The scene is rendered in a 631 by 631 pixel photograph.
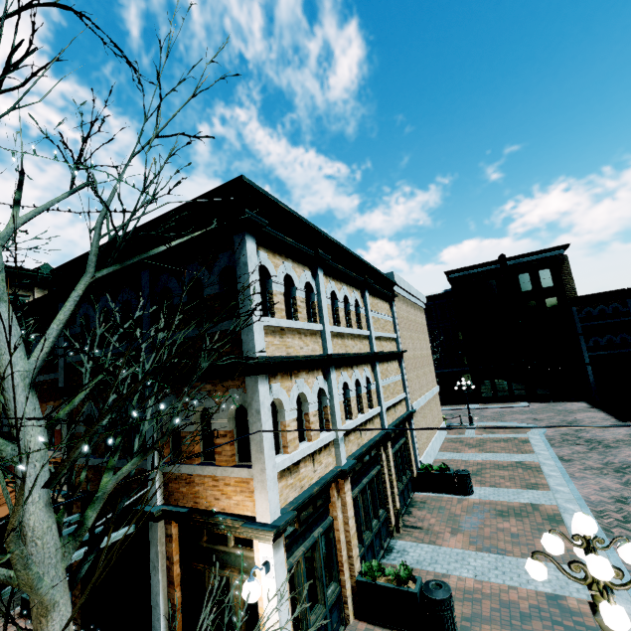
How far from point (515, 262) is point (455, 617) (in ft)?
114

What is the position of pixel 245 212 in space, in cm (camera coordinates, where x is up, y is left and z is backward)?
(198, 133, -606)

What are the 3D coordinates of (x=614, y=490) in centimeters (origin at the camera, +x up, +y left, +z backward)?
(-681, -1167, -1243)

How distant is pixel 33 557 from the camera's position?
2.48m

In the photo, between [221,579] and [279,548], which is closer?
[279,548]

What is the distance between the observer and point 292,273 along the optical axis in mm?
7878

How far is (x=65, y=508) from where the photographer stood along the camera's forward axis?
10.7 ft

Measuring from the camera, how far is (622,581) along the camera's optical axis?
766cm

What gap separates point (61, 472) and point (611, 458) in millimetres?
21818

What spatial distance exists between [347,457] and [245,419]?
3.78m

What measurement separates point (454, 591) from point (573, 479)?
9627mm

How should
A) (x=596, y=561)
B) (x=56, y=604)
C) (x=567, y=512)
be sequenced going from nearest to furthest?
(x=56, y=604) < (x=596, y=561) < (x=567, y=512)

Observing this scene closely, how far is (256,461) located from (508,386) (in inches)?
1385

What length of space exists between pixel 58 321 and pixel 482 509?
14.4 m

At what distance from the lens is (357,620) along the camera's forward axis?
7.47 m

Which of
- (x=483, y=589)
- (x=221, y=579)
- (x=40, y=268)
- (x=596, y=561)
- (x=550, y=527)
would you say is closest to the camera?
(x=596, y=561)

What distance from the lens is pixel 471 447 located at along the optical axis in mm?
19545

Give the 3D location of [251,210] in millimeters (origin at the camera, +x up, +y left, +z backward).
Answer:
(2252, 1358, -6776)

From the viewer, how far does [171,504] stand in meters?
6.82

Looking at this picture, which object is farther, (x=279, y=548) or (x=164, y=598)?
(x=164, y=598)

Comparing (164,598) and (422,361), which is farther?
(422,361)

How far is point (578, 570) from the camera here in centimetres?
399

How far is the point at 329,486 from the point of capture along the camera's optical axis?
25.1ft
